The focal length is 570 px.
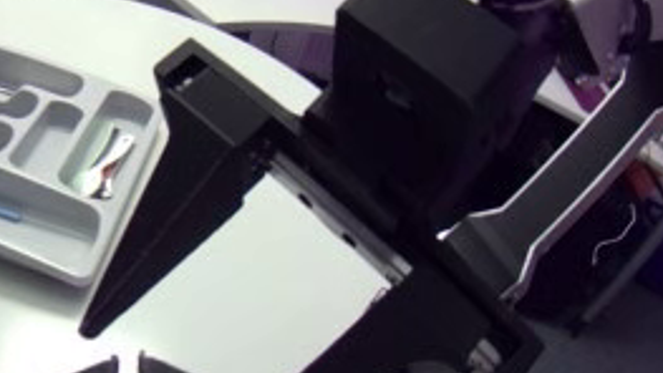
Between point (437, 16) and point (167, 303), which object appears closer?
point (437, 16)

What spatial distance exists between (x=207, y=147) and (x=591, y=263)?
1863mm

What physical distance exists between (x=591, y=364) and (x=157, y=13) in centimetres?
186.5

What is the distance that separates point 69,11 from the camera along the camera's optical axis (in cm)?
81.2

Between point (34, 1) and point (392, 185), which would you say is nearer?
point (392, 185)

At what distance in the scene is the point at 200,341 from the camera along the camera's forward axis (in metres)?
0.463

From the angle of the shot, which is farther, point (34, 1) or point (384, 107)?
point (34, 1)

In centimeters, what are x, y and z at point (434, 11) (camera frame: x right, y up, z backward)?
(2.7, 4.1, -13.2)

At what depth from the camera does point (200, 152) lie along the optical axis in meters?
0.169

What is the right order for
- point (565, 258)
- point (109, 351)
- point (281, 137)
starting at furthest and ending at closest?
point (565, 258)
point (109, 351)
point (281, 137)

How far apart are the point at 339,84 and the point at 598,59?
0.417ft

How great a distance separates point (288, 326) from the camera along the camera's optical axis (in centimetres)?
51.7

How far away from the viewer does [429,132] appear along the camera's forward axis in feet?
0.476

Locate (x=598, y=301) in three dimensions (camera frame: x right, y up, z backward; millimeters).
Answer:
(1000, -370, -1889)

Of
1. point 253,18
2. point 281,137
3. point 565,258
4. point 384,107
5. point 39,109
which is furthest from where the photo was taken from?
point 565,258

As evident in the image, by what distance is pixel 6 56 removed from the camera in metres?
0.584

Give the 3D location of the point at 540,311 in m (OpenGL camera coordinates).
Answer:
(0.778, -0.412, -1.934)

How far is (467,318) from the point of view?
0.532ft

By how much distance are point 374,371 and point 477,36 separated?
9.1 cm

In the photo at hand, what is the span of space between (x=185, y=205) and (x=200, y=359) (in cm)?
32.1

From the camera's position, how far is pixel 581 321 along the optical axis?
194.6 cm

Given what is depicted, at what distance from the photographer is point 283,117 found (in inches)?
7.09

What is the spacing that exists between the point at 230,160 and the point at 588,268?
74.10 inches
